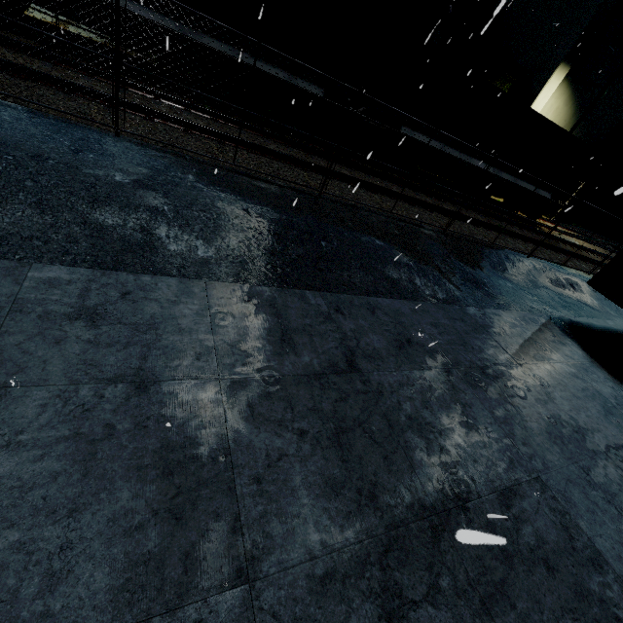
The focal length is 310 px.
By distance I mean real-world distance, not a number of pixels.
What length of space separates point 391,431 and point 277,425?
1.00 meters

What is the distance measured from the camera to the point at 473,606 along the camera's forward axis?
6.03ft

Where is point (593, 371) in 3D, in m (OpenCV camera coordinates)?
(4.62, 0.98, 5.11)

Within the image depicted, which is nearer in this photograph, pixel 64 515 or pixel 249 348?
pixel 64 515

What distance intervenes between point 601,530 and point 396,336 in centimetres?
238

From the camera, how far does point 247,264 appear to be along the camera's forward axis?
4625 mm

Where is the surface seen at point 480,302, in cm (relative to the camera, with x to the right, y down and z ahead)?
(376, -21, 693)

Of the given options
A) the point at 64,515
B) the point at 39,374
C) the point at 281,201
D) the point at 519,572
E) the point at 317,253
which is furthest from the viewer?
the point at 281,201

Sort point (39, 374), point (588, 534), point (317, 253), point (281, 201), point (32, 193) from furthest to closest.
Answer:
point (281, 201) > point (317, 253) > point (32, 193) > point (588, 534) > point (39, 374)

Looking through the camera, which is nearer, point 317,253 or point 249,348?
point 249,348

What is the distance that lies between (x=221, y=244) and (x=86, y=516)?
12.1 ft

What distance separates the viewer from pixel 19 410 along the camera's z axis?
69.2 inches

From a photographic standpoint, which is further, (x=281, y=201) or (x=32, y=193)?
(x=281, y=201)

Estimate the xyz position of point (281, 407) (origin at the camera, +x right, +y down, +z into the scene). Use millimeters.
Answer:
(-229, 739, 2402)

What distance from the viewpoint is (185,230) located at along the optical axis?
447 cm

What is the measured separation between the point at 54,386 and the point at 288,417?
1.52m

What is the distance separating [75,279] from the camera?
103 inches

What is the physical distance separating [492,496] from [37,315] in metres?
3.71

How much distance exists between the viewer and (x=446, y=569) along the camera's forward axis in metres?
1.94

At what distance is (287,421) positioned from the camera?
232cm

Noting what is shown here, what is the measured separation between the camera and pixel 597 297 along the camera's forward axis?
11.0m

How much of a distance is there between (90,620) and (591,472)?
13.8ft

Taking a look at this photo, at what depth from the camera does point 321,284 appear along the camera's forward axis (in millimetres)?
4965
